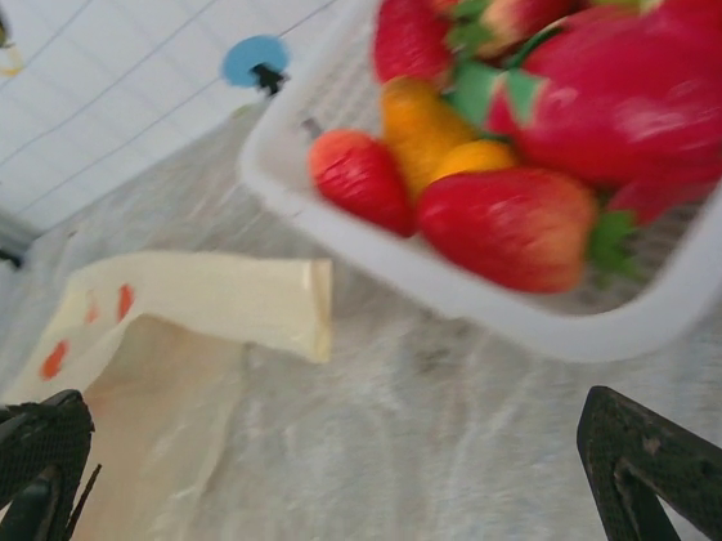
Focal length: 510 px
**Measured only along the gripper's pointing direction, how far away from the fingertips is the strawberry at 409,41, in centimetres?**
~25.1 cm

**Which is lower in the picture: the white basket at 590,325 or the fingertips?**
The fingertips

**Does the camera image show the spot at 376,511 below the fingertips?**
Yes

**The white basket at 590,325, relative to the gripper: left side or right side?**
Right

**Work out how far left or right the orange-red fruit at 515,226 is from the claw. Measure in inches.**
2.9 in right

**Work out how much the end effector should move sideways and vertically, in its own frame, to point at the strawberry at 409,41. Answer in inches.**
1.8 in right, then 1.7 in up

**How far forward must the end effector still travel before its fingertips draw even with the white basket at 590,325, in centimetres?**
~5.0 cm

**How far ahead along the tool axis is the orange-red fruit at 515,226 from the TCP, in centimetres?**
~11.4 cm

